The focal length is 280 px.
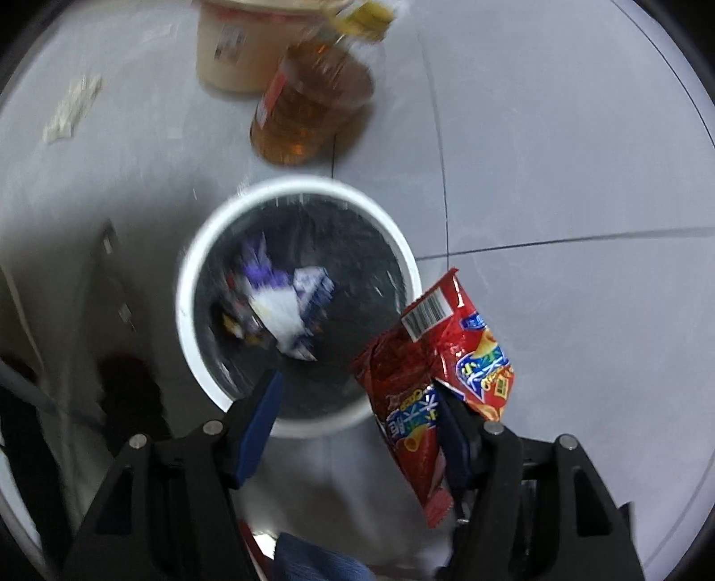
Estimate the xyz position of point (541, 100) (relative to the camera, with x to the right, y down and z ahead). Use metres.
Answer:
(0.171, -0.182, 0.153)

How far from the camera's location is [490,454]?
6.4 centimetres

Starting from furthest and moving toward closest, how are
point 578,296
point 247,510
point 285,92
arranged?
point 247,510, point 285,92, point 578,296

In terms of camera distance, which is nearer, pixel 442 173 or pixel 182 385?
pixel 442 173

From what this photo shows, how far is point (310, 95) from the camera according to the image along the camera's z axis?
28.5 centimetres

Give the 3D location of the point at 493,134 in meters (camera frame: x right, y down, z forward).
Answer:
(0.139, -0.166, 0.210)

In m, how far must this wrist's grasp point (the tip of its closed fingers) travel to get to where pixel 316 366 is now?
0.24

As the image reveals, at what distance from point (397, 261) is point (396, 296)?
42mm

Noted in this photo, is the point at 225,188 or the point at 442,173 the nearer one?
the point at 442,173

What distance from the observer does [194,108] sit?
1.231 feet

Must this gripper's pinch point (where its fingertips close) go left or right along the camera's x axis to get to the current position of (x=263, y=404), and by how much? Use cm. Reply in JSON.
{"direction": "left", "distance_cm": 3.3}

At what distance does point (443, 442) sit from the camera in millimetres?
83

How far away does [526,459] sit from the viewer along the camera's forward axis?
6.1 centimetres

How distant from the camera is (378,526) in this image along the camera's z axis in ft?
1.20

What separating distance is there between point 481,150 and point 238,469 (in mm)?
305

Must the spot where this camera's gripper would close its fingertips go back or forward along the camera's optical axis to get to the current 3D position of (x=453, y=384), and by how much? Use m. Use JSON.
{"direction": "back", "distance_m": 0.038}

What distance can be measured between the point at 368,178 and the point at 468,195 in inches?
8.34

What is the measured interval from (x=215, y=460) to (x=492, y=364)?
103 millimetres

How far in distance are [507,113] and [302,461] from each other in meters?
0.67

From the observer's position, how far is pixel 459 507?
108mm

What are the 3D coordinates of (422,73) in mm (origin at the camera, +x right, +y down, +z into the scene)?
(99, -326, 284)

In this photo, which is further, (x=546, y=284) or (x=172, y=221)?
(x=172, y=221)

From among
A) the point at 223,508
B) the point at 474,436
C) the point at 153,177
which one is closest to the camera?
the point at 223,508

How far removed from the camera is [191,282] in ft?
0.61

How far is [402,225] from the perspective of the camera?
0.34 meters

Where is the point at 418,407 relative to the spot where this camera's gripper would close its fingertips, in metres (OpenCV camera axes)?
(0.024, 0.005, -0.036)

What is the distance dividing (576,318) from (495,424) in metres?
0.15
